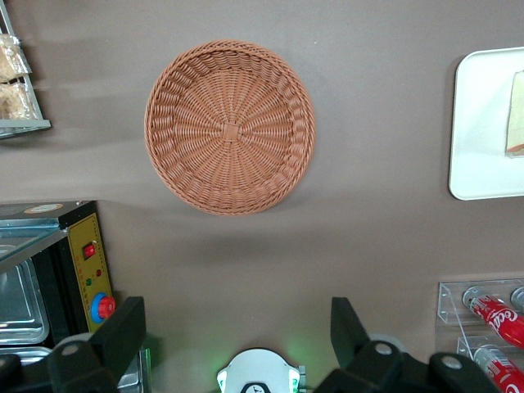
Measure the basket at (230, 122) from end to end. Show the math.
Physical size ~ 29.0 cm
Edges: (229, 40), (229, 214)
Size in pixels = 214 - 40 = 174 px
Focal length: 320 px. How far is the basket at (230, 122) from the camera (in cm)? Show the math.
Depth = focal length * physical size / size in pixels = 320 * 29.0 / 174 = 53.3 cm
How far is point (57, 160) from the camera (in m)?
0.612
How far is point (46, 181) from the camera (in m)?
0.623
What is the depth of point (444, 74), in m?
0.556
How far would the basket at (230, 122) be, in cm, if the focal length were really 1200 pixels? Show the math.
Depth = focal length * physical size / size in pixels = 1200 * 29.0 / 174 = 200.0 cm
